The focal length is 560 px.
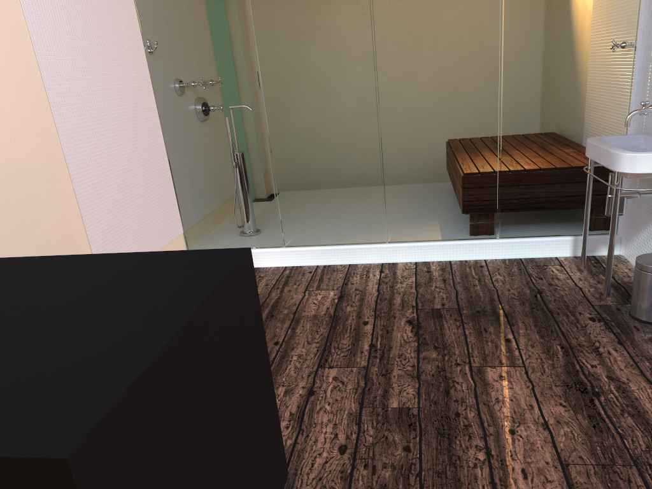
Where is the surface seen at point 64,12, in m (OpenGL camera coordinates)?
(-1.21, 1.18, -2.62)

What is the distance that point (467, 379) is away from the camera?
7.35ft

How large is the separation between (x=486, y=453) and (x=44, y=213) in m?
1.98

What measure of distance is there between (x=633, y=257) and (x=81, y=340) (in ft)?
10.2

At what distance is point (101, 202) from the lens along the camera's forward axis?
9.24 feet

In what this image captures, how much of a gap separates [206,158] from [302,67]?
0.82 m

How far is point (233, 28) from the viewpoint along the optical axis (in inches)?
129

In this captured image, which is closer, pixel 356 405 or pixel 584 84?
pixel 356 405

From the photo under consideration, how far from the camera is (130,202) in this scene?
3.11 meters

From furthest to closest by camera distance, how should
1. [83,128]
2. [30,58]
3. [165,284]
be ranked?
[83,128]
[30,58]
[165,284]

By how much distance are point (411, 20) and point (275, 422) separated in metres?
2.41

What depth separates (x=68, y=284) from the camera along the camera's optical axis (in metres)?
1.33

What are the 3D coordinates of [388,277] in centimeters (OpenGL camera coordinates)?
(37, -6, -339)

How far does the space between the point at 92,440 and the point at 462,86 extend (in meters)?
2.96

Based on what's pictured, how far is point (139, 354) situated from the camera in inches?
37.5

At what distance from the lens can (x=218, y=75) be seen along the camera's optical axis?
11.1 ft

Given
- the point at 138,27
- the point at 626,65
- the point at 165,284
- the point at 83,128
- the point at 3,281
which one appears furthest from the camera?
the point at 138,27

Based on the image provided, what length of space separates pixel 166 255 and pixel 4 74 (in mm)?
1307

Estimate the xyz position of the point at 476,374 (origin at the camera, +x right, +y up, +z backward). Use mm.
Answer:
(605, -433, -2268)

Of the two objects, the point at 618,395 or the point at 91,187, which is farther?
the point at 91,187

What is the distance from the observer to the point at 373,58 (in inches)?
127

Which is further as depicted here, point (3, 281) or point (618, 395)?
point (618, 395)

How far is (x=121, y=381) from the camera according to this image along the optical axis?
0.87 meters
